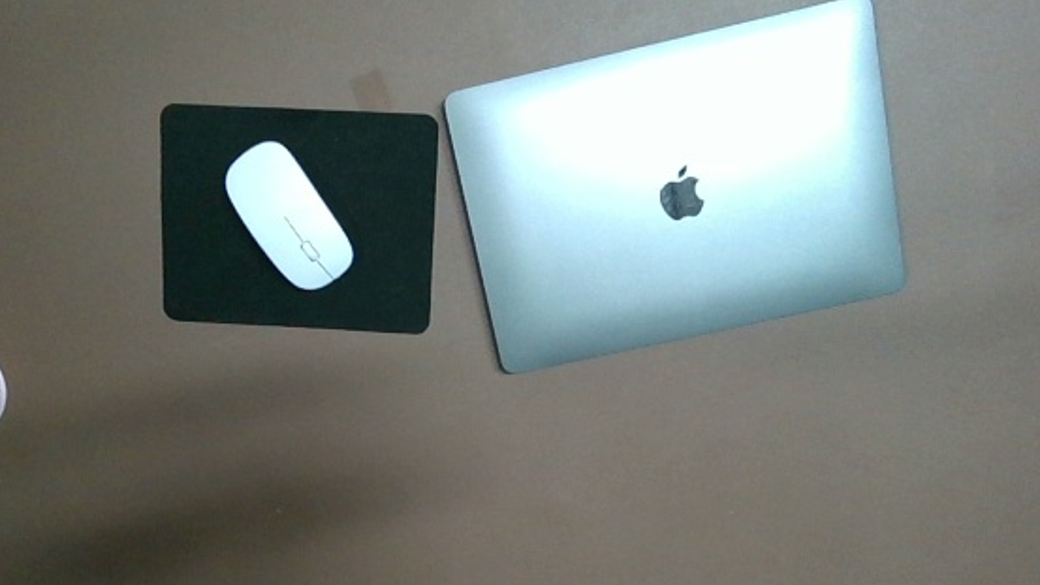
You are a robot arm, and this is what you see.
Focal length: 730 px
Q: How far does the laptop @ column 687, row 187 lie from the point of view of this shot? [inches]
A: Looking through the camera, the laptop @ column 687, row 187 is about 20.6 in away.
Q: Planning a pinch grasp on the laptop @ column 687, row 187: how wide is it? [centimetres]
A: The laptop @ column 687, row 187 is approximately 20.9 cm in width.
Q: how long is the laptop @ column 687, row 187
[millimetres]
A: The span of the laptop @ column 687, row 187 along its longest direction is 300 mm.
